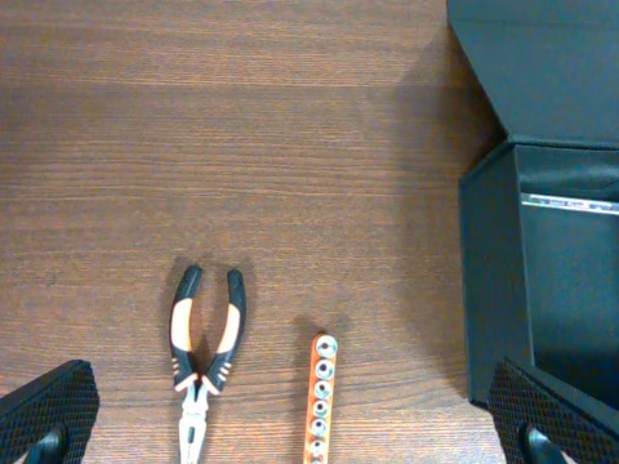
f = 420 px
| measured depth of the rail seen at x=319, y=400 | 30.0 cm |
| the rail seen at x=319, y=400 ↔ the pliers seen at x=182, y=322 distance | 11.4 cm |
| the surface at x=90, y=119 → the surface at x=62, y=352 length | 19.5 cm |
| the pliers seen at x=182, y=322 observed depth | 30.5 cm |
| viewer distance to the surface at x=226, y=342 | 30.4 cm |
